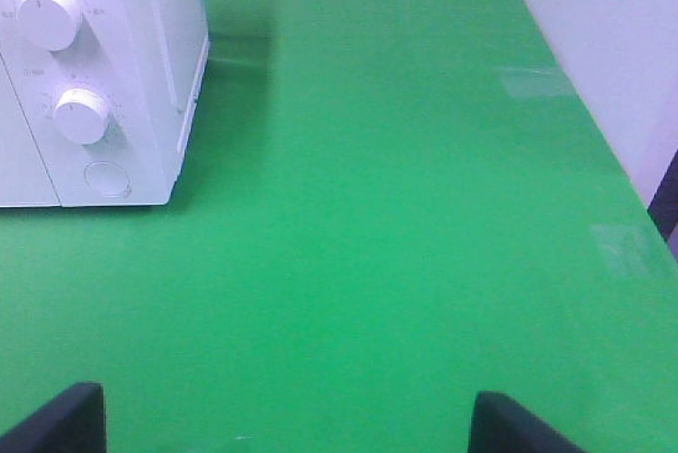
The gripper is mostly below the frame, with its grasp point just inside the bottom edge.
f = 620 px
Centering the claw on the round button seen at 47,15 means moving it 145mm to the left and 79mm up.
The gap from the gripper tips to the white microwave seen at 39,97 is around 403mm.
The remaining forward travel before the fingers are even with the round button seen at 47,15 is 322mm.
